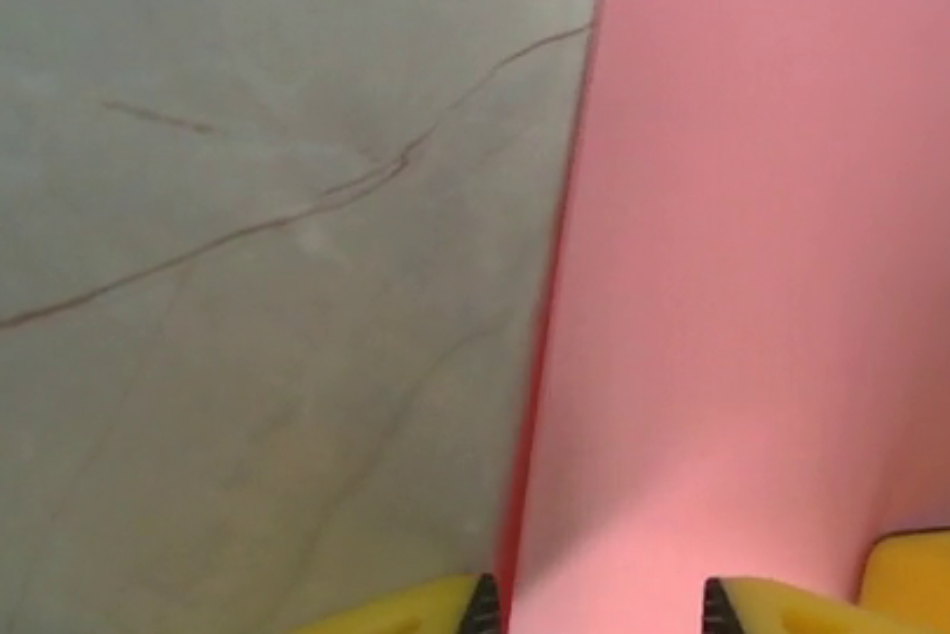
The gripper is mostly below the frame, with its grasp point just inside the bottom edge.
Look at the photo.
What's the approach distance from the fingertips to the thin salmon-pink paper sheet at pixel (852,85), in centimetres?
about 4.2 centimetres

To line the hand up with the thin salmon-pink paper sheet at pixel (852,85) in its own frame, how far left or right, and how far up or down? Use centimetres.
3.1 centimetres right, then 4.4 centimetres up

